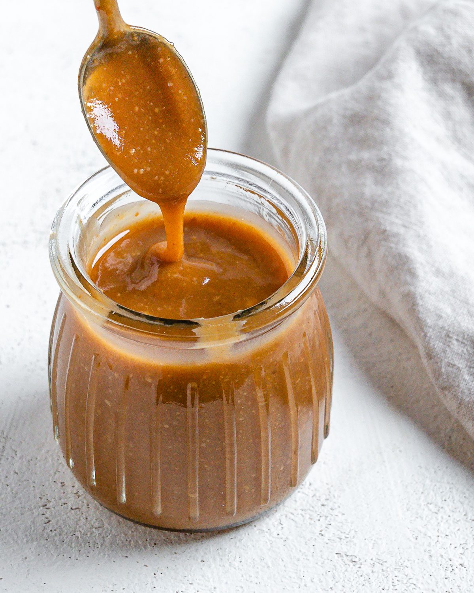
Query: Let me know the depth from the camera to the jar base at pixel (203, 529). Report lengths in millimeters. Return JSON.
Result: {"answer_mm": 347}
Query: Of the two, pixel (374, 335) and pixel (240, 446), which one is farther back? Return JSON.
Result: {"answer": "pixel (374, 335)"}
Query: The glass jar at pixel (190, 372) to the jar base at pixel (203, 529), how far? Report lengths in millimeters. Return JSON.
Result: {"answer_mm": 54}
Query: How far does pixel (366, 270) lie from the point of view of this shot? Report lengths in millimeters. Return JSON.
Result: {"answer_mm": 421}
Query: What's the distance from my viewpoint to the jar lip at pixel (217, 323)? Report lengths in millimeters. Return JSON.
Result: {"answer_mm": 307}
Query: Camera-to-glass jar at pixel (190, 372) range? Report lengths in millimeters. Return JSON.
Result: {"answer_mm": 317}
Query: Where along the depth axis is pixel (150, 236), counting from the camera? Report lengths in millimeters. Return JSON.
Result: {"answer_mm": 364}
